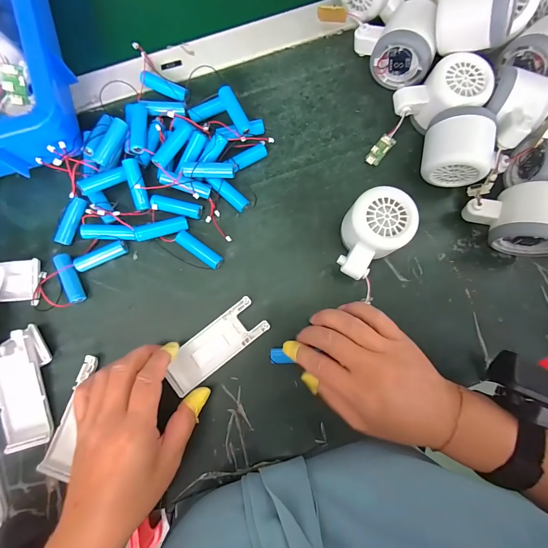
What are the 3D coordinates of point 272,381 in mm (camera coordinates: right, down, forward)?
(-1, 105, 287)

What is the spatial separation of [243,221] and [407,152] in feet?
0.641

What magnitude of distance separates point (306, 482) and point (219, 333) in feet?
0.477

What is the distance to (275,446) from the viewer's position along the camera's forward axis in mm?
277

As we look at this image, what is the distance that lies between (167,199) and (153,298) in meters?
0.101

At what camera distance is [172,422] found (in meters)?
0.250

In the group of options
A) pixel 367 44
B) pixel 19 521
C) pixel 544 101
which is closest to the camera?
pixel 19 521

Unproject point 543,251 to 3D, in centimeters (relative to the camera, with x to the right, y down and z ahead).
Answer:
(25.7, -2.2, 27.9)

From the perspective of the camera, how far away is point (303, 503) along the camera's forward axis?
0.218 metres

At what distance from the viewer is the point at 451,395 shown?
23.6 centimetres

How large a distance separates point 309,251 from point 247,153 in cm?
12.1

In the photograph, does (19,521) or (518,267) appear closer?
(19,521)

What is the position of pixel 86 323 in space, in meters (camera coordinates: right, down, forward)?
(-0.188, 0.050, 0.293)

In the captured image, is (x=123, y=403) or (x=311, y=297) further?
(x=311, y=297)

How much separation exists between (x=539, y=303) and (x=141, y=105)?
0.458 meters

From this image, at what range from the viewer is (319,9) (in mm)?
312

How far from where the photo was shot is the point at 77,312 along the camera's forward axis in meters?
0.293

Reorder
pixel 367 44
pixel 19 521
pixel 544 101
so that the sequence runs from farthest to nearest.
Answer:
pixel 367 44 → pixel 544 101 → pixel 19 521

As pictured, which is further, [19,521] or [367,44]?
[367,44]

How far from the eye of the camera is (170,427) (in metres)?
0.247

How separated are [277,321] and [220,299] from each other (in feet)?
0.201

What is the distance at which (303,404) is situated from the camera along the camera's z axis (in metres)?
0.283

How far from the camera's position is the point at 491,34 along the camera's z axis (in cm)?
25.3
